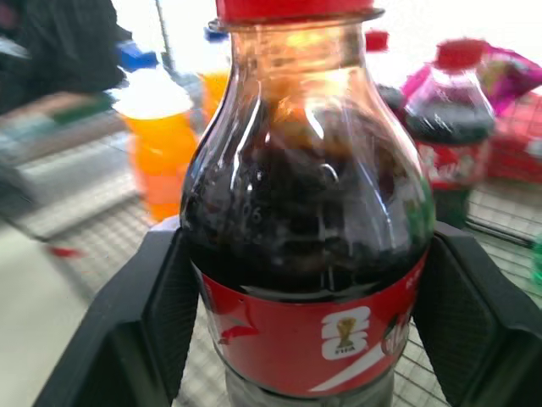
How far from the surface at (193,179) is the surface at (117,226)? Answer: Around 313 mm
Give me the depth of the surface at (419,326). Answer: Around 79 mm
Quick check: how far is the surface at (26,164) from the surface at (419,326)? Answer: Around 430 mm
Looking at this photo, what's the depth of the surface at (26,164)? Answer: Around 372 mm
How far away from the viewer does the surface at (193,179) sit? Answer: Around 73 mm
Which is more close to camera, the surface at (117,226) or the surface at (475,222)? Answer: The surface at (475,222)
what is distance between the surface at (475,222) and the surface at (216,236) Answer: Around 312 mm
